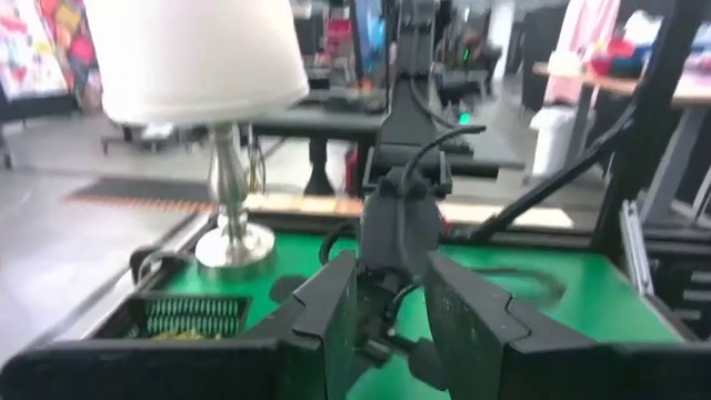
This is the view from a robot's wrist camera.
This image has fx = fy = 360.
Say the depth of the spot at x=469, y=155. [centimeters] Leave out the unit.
94.9
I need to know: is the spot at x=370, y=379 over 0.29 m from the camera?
yes
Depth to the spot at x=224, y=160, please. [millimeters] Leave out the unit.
523
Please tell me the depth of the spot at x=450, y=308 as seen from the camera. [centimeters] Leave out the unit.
8.2
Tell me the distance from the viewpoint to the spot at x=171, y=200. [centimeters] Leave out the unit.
279.7
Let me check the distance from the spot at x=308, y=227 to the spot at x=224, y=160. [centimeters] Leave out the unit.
22.5
